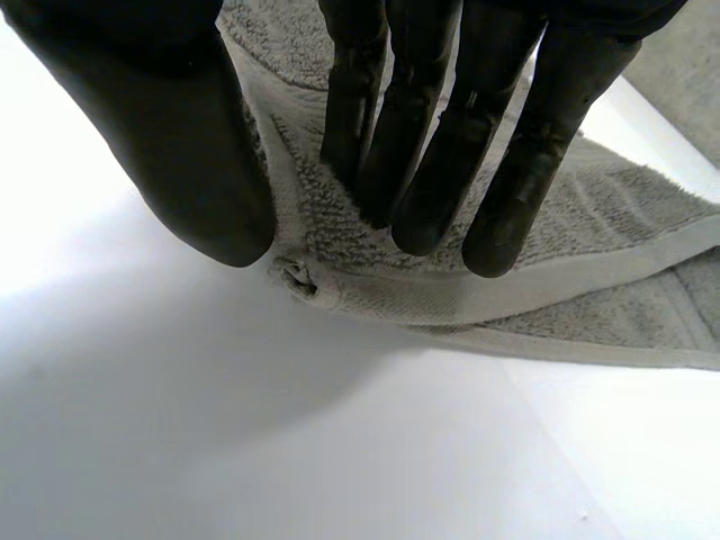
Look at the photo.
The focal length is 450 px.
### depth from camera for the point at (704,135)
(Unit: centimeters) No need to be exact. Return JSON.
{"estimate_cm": 52}

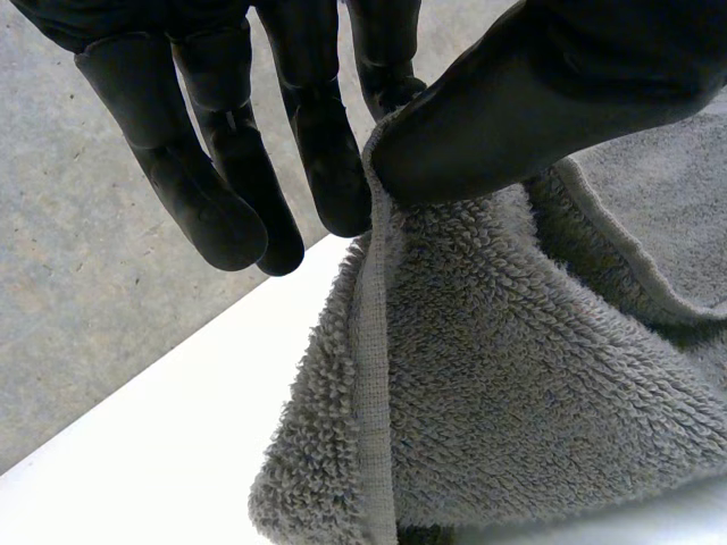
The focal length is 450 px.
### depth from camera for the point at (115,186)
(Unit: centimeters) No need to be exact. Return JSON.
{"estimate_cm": 55}

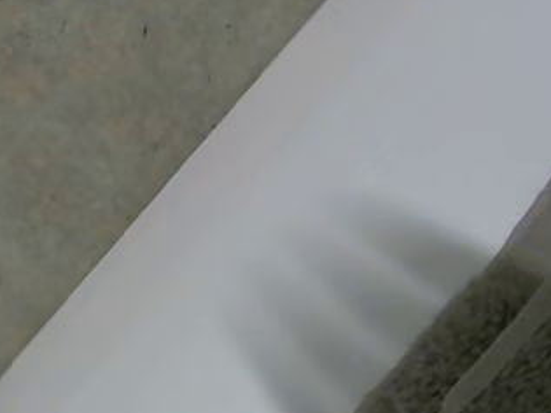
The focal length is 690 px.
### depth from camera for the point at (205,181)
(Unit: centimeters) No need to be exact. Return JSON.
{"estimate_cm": 53}

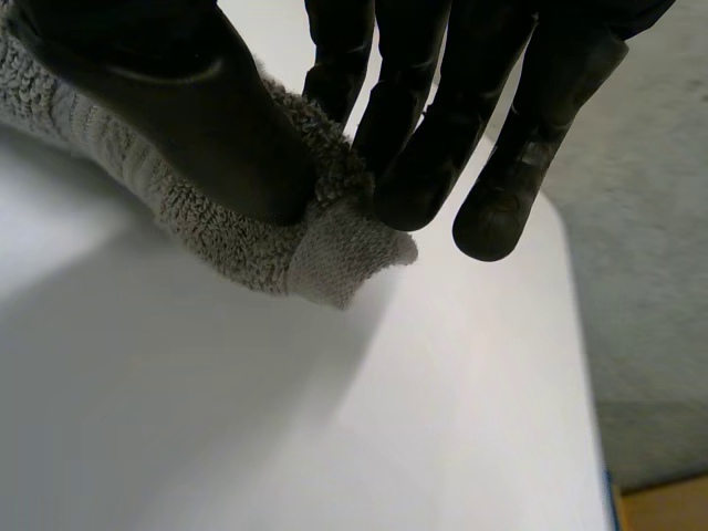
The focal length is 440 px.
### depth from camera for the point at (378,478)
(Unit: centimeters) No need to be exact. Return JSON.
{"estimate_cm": 17}

